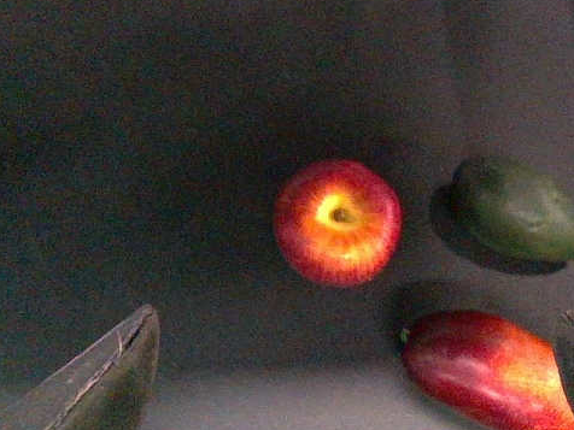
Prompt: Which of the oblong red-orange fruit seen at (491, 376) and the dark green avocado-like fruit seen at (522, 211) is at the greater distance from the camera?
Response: the dark green avocado-like fruit

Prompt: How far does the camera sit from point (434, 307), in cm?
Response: approximately 31 centimetres

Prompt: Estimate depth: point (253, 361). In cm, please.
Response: approximately 32 centimetres

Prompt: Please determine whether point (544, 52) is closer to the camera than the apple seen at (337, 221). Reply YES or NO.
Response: NO

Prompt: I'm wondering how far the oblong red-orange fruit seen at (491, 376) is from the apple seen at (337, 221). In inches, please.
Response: approximately 5 inches

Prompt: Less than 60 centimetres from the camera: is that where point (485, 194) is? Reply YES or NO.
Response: YES

